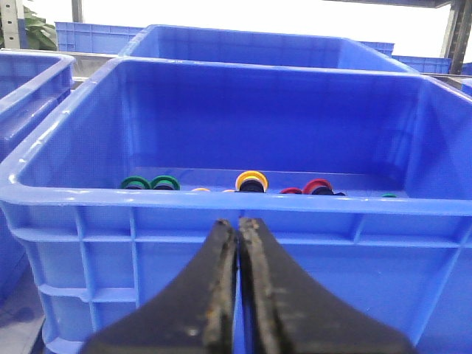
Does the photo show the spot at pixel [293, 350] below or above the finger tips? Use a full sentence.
The spot at pixel [293, 350] appears below the finger tips in the photo.

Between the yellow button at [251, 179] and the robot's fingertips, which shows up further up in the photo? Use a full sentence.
In the photo, the yellow button at [251, 179] appears further up.

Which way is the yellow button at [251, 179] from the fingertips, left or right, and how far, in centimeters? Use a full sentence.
The lateral move that lines the hand up with the yellow button at [251, 179] is 2.2 cm right.

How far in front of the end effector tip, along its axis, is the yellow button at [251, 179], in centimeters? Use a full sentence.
Only counting the approach direction, the yellow button at [251, 179] is forward of the fingertip plane by 29.7 cm.

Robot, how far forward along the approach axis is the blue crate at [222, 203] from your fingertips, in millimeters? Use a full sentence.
Along the tool axis, the blue crate at [222, 203] sits beyond the tool tip by 84 mm.

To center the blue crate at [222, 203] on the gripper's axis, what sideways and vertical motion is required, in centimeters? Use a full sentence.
To line the gripper up with the blue crate at [222, 203] in its own frame, it should move 0.6 cm left and 2.1 cm down.

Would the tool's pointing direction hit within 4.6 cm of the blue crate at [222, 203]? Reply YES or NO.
YES.

